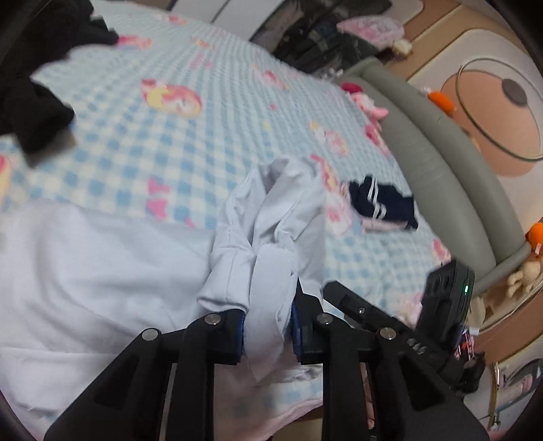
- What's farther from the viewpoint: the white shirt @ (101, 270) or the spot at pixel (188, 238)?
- The spot at pixel (188, 238).
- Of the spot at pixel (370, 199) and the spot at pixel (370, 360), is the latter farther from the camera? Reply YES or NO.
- NO.
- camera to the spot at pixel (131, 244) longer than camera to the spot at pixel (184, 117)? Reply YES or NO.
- NO.
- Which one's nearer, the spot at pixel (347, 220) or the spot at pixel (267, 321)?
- The spot at pixel (267, 321).
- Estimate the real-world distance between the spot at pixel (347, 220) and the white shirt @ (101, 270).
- 359 mm.
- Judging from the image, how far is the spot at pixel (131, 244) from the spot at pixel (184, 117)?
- 202 mm.
